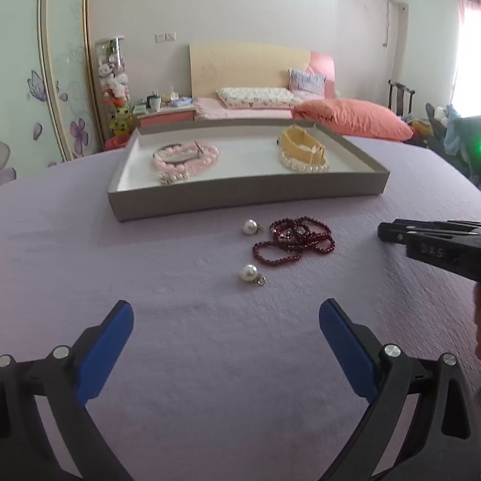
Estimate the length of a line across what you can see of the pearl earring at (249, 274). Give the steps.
Real size ≈ 1.9 cm
Endpoints: (242, 267), (261, 285)
Size in pixels = √((261 - 242)² + (285 - 267)²) = 26 px
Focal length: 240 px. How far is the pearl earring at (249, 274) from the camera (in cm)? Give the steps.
Depth = focal length × real size / size in pixels = 240 × 1.9 / 26 = 17.5 cm
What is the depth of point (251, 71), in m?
1.752
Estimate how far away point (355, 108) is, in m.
1.081
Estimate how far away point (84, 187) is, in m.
0.270
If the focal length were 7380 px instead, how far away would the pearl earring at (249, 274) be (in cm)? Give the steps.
Depth = focal length × real size / size in pixels = 7380 × 1.9 / 26 = 539.3 cm
